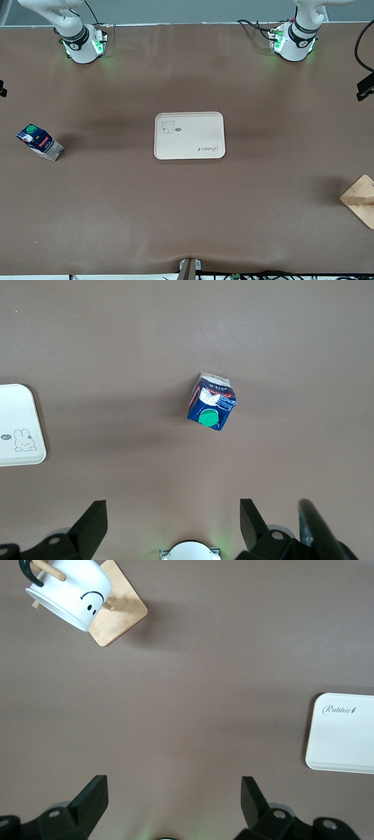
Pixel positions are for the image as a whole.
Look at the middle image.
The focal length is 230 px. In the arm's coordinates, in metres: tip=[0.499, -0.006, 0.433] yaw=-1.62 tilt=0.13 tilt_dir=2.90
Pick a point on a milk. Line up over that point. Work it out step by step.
Milk: pixel (211, 402)
Spot straight below the gripper: (186, 402)
Gap right in the image ≈ 0.047 m
Gap up in the image ≈ 0.035 m
Image right, in the arm's axes = (cos(yaw), sin(yaw)) = (cos(-1.62), sin(-1.62)) = (-0.049, -0.999)
Image up, in the arm's axes = (-sin(yaw), cos(yaw)) = (0.999, -0.049)
Move = gap right × image right + gap up × image up = 0.047 × (-0.049, -0.999) + 0.035 × (0.999, -0.049) = (0.033, -0.049) m
Goal = tip + move = (0.499, -0.006) + (0.033, -0.049) = (0.532, -0.055) m
Distance to move = √(0.033² + (-0.049)²) = 0.059 m
Lined up to begin with (within 0.02 m)? 0.059 ≥ 0.02, so no
